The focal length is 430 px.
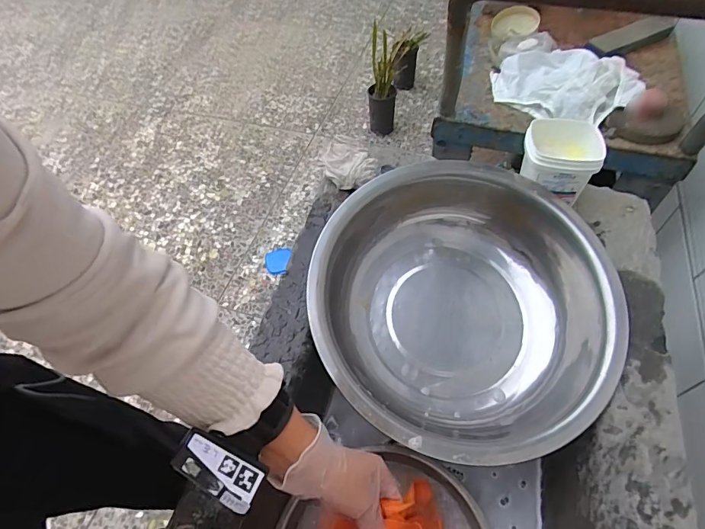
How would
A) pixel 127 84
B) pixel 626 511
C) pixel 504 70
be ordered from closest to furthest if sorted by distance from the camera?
1. pixel 626 511
2. pixel 504 70
3. pixel 127 84

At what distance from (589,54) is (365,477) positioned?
2.845 ft

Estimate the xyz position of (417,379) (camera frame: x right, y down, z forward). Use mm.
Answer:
(90, 160, 590)

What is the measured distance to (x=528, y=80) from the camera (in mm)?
852

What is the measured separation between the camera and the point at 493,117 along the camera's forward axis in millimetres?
811

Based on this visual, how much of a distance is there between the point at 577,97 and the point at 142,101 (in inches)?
78.98

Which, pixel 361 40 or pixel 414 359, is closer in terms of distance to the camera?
pixel 414 359

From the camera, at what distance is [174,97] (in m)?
2.11

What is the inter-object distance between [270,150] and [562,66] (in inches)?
50.97

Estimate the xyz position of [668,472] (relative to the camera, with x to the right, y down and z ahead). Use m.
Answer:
(0.317, 0.209, 0.427)

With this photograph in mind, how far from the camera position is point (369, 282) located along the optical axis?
0.64 metres

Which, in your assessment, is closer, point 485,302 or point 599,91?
point 485,302

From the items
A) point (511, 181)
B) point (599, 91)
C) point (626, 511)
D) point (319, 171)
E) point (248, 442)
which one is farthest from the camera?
point (319, 171)

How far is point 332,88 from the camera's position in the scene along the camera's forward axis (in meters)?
2.18

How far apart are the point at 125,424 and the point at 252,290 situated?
34.85 inches

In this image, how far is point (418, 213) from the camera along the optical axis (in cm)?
63.2

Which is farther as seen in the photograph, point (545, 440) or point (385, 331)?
point (385, 331)

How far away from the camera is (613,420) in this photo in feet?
1.53

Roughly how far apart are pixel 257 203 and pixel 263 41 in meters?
1.17

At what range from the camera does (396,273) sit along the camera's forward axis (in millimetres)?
655

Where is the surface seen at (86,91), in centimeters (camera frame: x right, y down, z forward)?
(-136.5, -89.0, 219.4)

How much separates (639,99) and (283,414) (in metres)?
0.83

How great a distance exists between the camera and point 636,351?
0.50 meters
